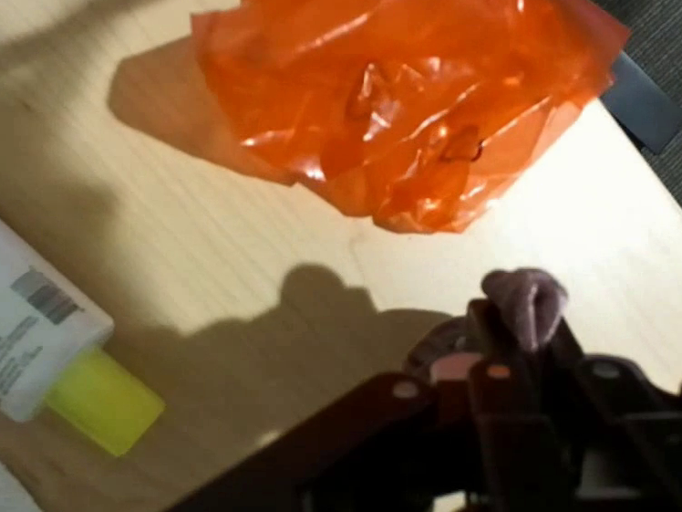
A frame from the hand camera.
Quick one: depth of the spot at x=387, y=201 in cm?
=> 21.5
Quick one: depth of the spot at x=239, y=14 in cm?
=> 19.6
Quick one: depth of the spot at x=1, y=45 in cm?
=> 21.9
Quick one: depth of the spot at x=616, y=249 in cm?
=> 24.4
Quick one: depth of the spot at x=412, y=84 in cm?
=> 20.0
